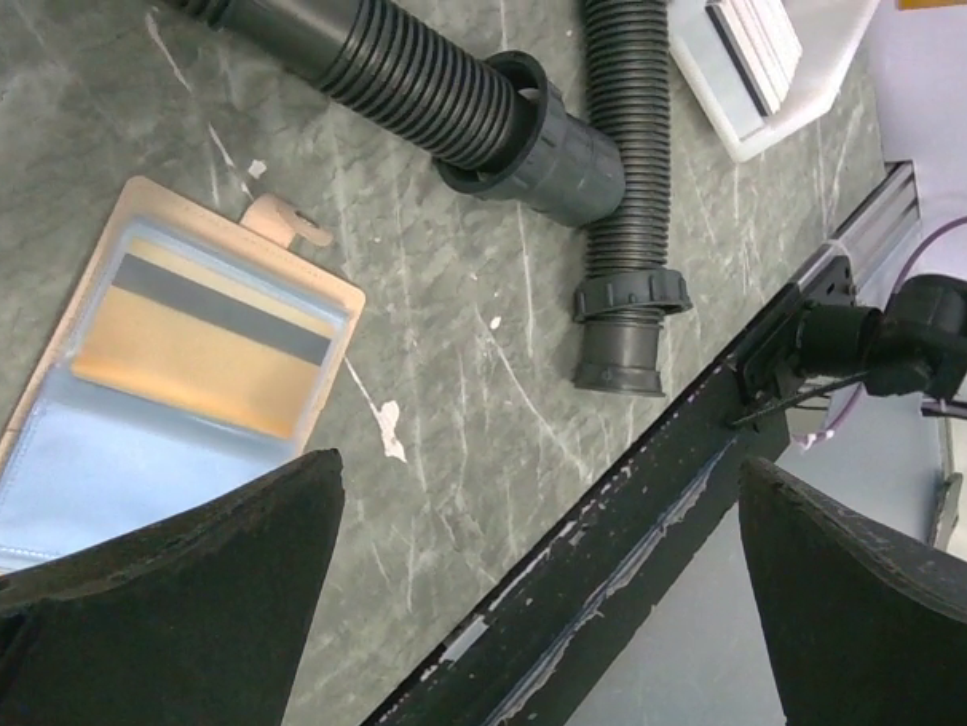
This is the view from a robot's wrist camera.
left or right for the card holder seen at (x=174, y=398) I'm going with left.
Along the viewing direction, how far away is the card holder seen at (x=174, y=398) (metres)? Depth: 0.269 meters.
